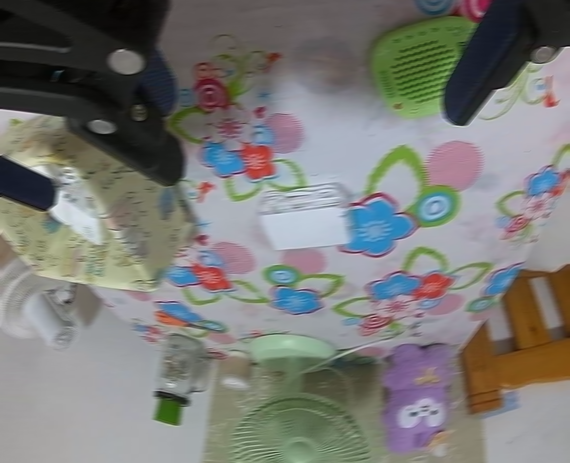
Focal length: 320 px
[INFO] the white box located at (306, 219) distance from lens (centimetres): 28.8
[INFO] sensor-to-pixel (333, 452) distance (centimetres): 38.3
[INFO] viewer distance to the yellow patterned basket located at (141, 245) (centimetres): 24.7
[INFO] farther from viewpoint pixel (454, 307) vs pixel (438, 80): pixel (454, 307)
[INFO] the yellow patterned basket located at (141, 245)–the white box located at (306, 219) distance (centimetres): 14.5
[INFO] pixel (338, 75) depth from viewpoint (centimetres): 21.3
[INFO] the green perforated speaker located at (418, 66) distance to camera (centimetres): 19.0
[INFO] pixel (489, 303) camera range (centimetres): 43.1
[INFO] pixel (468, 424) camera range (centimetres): 50.7
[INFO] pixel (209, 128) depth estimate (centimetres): 25.9
